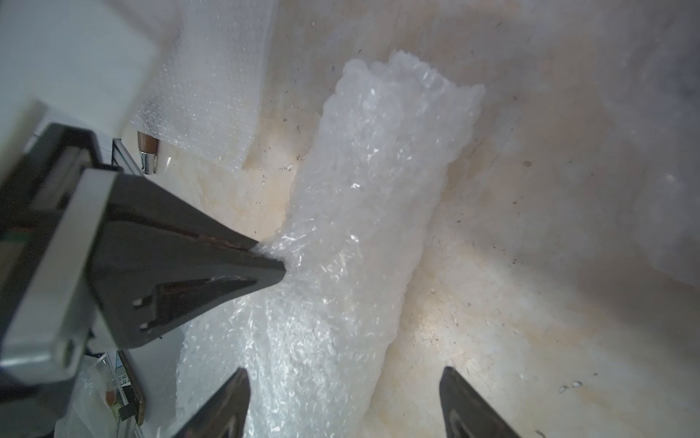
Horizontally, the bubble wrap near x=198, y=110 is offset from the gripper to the left.
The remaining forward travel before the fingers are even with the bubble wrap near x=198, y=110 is twenty-nine centimetres.
